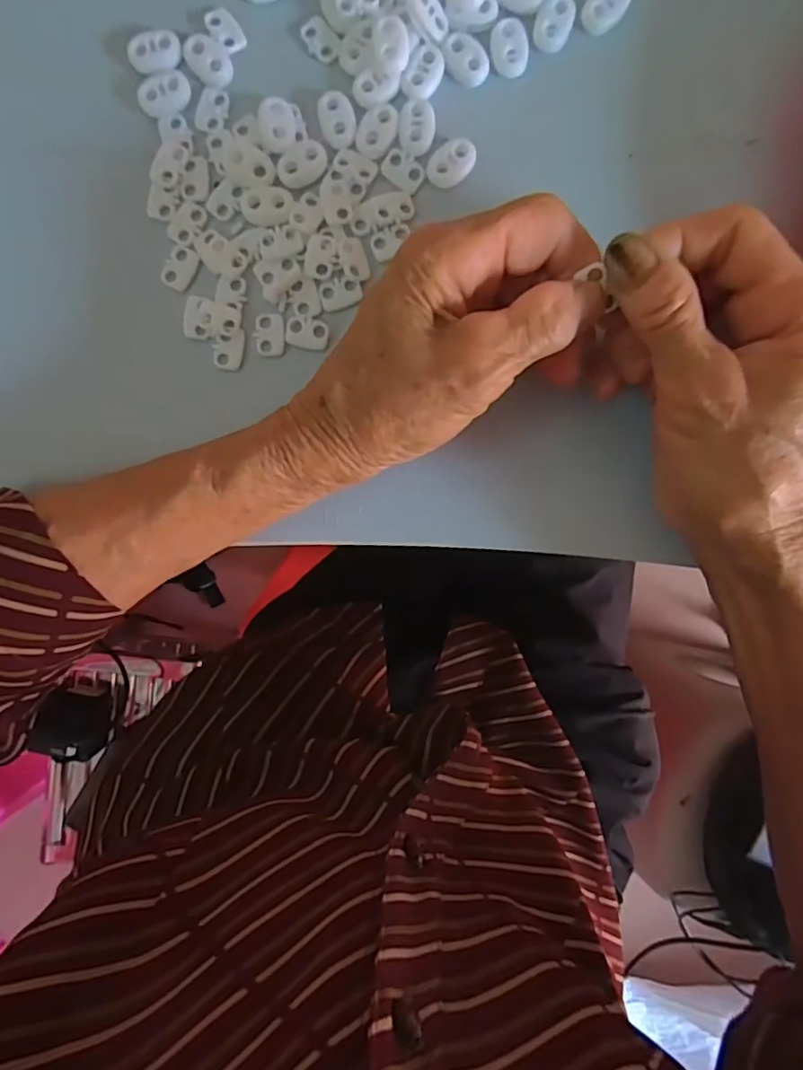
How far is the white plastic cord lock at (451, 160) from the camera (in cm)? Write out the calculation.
Endpoints: (451, 139), (451, 188)
True size ≈ 2.1 cm
Apparent size = 188 − 139 = 49 px
Focal length ≈ 580 px
Distance = focal length × true size ÷ apparent size = 580 × 2.1 ÷ 49 = 24.9 cm
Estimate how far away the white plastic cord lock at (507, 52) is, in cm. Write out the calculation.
Endpoints: (509, 17), (509, 79)
True size ≈ 2.6 cm
Apparent size = 79 − 17 = 62 px
Distance = focal length × true size ÷ apparent size = 580 × 2.6 ÷ 62 = 24.3 cm
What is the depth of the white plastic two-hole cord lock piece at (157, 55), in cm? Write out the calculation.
Endpoints: (126, 52), (181, 52)
True size ≈ 2.3 cm
Apparent size = 181 − 126 = 55 px
Distance = focal length × true size ÷ apparent size = 580 × 2.3 ÷ 55 = 24.3 cm
